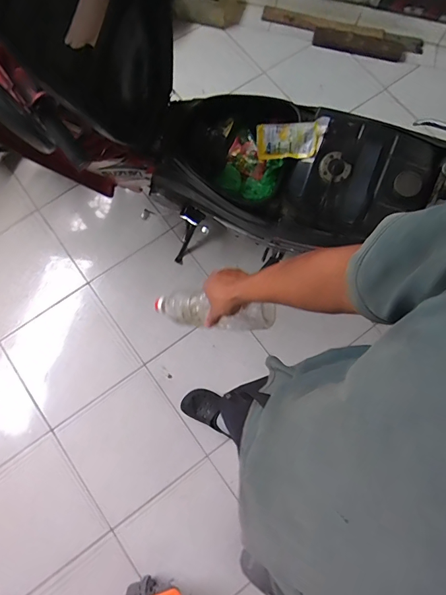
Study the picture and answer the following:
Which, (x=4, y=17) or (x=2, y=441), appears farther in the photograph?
(x=2, y=441)

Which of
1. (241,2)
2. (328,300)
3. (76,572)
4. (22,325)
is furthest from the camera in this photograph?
(241,2)

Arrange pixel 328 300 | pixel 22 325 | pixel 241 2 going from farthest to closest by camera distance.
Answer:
pixel 241 2 → pixel 22 325 → pixel 328 300

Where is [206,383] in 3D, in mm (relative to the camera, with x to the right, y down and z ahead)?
(-67, 341, 1510)

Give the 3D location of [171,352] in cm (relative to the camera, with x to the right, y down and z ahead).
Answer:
(-20.9, 22.1, 153.2)

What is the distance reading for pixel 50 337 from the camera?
1572mm

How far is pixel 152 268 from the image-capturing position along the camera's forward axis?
1.71m

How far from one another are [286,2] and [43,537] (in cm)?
269.1

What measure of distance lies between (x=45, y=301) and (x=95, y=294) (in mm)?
226

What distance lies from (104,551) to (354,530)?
141.3 cm

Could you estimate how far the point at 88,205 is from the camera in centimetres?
213.2

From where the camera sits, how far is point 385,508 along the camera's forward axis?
0.23m

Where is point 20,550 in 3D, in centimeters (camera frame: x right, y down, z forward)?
(-72.0, 90.0, 131.7)

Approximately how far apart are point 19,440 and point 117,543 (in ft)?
1.71

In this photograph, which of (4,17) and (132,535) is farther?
(132,535)

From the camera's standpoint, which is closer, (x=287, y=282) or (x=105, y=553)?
(x=287, y=282)

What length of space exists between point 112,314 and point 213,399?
0.54 meters

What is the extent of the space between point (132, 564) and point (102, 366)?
2.359ft

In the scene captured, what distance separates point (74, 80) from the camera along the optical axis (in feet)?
2.17

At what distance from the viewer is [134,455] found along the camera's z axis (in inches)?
56.41

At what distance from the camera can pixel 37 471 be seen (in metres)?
1.38

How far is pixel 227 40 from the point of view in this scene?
195.5cm

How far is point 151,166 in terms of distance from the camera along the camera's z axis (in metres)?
1.27
